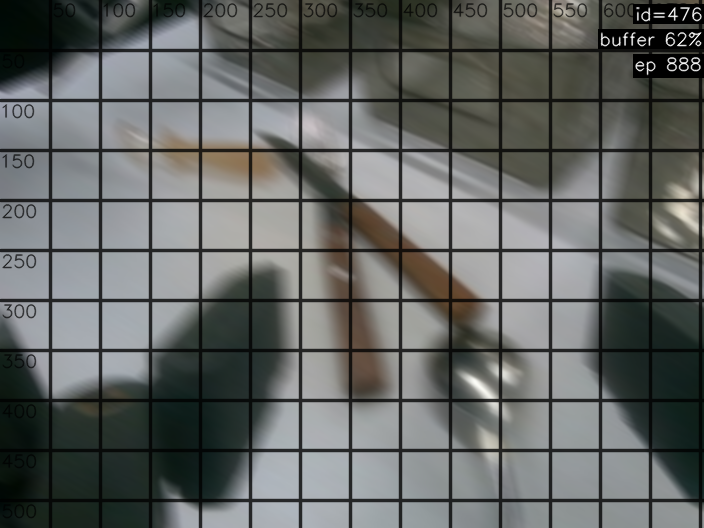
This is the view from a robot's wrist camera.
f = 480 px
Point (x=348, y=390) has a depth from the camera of 18.8 cm.
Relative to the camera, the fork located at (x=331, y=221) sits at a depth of 26.0 cm.
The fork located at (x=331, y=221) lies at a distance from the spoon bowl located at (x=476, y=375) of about 11.9 cm.
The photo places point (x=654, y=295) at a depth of 7.8 cm.
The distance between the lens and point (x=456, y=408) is 18.3 cm.
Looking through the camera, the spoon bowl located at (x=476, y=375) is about 17.9 cm away.
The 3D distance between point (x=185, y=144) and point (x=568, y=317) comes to 26.1 cm.
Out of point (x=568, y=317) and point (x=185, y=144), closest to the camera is point (x=568, y=317).
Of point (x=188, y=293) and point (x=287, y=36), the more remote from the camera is point (x=287, y=36).
